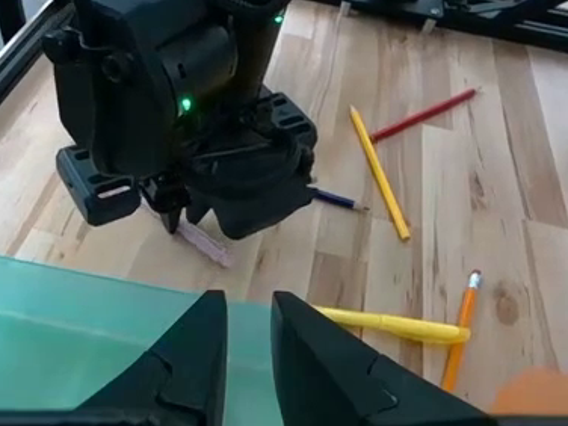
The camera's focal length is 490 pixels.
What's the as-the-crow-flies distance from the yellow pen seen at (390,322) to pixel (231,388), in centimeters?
Somewhere around 12.3 centimeters.
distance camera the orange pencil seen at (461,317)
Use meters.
About 0.386 meters from the camera.
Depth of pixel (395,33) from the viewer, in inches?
Maybe 25.3 inches.
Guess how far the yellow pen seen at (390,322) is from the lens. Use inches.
Estimated at 14.1 inches.
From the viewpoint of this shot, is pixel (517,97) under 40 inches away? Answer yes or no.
Yes
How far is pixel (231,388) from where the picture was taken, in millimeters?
Its depth is about 316 millimeters.
